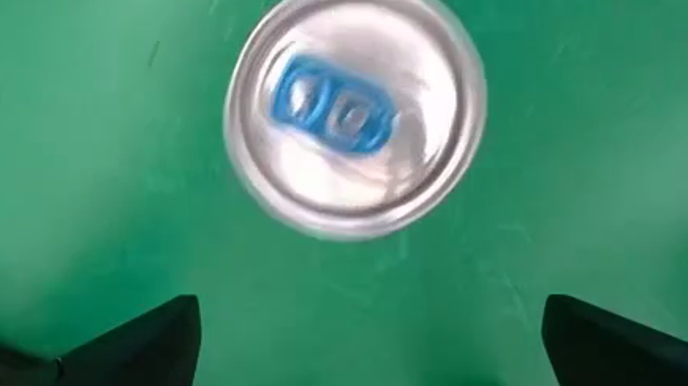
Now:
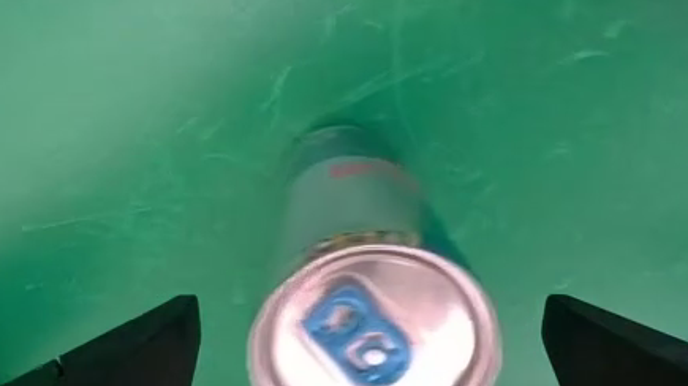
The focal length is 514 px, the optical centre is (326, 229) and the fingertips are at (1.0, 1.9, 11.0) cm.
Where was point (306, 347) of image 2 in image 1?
[298, 142]
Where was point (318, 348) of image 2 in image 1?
[307, 137]
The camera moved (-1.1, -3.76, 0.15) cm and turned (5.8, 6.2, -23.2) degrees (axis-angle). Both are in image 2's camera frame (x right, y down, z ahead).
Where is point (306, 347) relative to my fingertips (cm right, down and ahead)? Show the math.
In image 1: (298, 142)
Lens distortion: small
Corrected for the turn = (298, 142) rotated by (-5.8, -6.2, 23.2) degrees = (270, 178)
Shift in y = 178 - 347 = -169 px
Pixels from centre = 178 - 229 = -51 px
Depth = (focal length × move down - pixels from centre × move ahead) / shift = (514 × (-3.76) - (-51) × 0.15) / (-169) = (-1932.64 - (-7.65)) / (-169) = -1924.99 / (-169) = 11.4 cm
Right of the camera = (x - centre x) × depth / focal length = (306 - 326) × 11.4 / 514 = -0.4 cm
Down from the camera = (y - centre y) × depth / focal length = (347 - 229) × 11.4 / 514 = 2.6 cm
Offset = (right, down, depth) - fingertips = (-0.4, 2.6, 11.4) - (1.0, 1.9, 11.0) = (-1.4, 0.7, 0.4) cm
Between the fingers? yes
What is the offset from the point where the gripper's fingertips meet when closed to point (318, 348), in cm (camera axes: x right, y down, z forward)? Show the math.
In image 1: (307, 137)
Lens distortion: small
Corrected for the turn = (307, 137) rotated by (-5.8, -6.2, 23.2) degrees = (280, 177)
Shift in y = 177 - 348 = -171 px
Pixels from centre = 177 - 229 = -52 px
Depth = (focal length × move down - pixels from centre × move ahead) / shift = (514 × (-3.76) - (-52) × 0.15) / (-171) = (-1932.64 - (-7.8)) / (-171) = -1924.84 / (-171) = 11.3 cm
Right of the camera = (x - centre x) × depth / focal length = (318 - 326) × 11.3 / 514 = -0.2 cm
Down from the camera = (y - centre y) × depth / focal length = (348 - 229) × 11.3 / 514 = 2.6 cm
Offset = (right, down, depth) - fingertips = (-0.2, 2.6, 11.3) - (1.0, 1.9, 11.0) = (-1.2, 0.7, 0.3) cm
Between the fingers? yes
